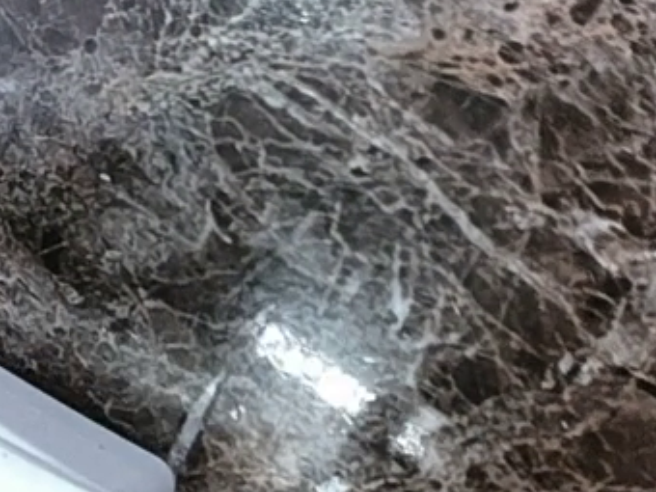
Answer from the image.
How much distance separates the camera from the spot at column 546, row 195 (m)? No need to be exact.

0.10 m

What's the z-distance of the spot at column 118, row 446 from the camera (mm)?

123 mm

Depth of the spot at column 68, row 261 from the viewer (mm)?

136 mm

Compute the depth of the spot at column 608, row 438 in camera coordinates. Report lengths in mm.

101 mm

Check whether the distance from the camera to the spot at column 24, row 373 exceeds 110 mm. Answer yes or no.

Yes

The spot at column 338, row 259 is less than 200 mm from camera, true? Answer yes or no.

Yes

